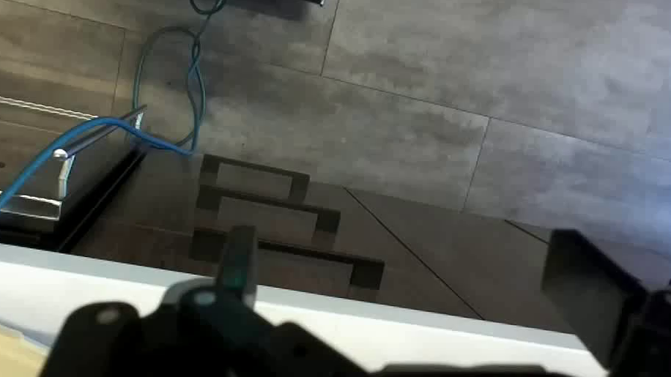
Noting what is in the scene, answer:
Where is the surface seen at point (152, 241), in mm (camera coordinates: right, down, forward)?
(-206, 60, 588)

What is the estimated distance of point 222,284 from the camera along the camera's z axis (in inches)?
4.79

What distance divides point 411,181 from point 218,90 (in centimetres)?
55.2

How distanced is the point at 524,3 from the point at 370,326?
3.832 ft

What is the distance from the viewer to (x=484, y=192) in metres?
1.497

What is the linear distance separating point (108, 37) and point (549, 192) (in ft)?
3.975

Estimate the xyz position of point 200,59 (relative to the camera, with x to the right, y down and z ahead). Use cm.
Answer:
(-31.8, -30.2, 124.3)

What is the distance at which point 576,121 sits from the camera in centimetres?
150.9

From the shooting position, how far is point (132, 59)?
3.953 feet

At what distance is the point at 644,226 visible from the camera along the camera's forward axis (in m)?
1.639

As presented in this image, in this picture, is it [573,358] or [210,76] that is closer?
[573,358]

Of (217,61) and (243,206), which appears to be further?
(217,61)

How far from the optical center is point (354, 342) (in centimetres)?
49.7

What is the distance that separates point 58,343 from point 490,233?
1.127 m

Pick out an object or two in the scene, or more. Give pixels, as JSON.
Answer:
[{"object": "blue cable", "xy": [43, 156]}]

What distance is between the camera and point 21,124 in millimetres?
901

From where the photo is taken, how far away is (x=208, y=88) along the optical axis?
1.266 m

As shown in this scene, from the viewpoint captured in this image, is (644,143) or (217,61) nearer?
(217,61)
